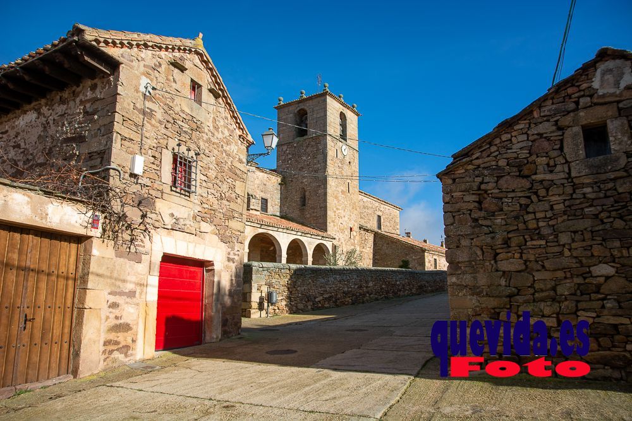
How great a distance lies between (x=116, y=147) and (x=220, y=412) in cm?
476

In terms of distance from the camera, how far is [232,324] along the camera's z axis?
9.79m

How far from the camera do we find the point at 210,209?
30.4ft

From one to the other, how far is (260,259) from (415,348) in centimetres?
1747

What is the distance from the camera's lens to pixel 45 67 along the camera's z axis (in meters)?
7.25

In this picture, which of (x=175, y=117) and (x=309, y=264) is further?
(x=309, y=264)

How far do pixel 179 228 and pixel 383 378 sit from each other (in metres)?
4.94

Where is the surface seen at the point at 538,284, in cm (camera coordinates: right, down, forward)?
(314, 104, 576)

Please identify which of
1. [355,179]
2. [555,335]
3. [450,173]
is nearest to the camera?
[555,335]

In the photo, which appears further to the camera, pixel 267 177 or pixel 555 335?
pixel 267 177

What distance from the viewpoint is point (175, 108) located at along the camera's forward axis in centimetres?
852

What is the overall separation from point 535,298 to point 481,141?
97.9 inches

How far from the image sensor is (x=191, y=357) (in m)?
7.70

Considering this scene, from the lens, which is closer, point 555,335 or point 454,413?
point 454,413

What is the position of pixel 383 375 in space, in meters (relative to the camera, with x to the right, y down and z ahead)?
(0.94, 2.32, 5.73)

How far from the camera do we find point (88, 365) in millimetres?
6102

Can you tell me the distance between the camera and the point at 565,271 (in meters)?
5.64

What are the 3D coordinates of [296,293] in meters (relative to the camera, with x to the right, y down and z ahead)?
(-0.72, 3.08, 15.16)

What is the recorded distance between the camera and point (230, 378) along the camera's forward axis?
19.7 feet

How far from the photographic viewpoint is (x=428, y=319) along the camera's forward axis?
1174cm

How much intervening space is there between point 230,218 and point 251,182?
666 inches

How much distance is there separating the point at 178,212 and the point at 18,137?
3674 millimetres

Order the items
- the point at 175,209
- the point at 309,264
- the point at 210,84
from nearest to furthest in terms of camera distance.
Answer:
the point at 175,209
the point at 210,84
the point at 309,264
